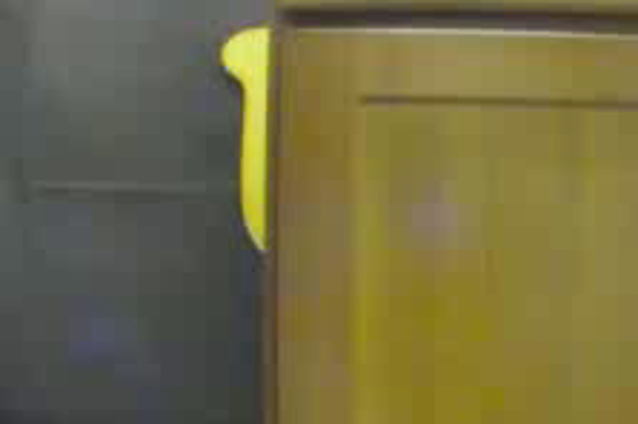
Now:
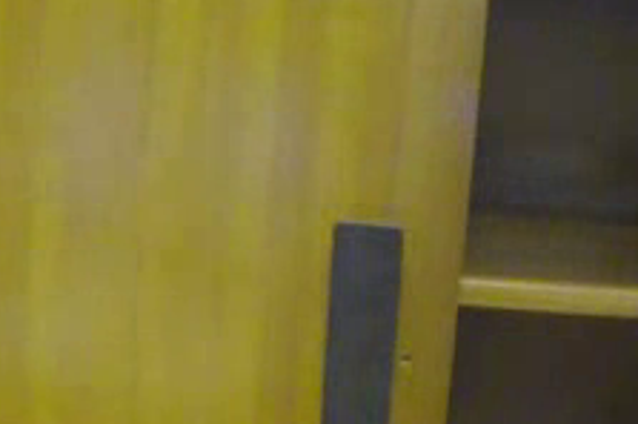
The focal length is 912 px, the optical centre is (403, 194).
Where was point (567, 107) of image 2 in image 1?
out of view
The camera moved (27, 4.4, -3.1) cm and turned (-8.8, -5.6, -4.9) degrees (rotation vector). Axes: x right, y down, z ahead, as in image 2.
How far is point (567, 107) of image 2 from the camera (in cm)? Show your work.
Match in image 1: out of view, so can't triangulate
Depth by eye ≈ 78.8 cm
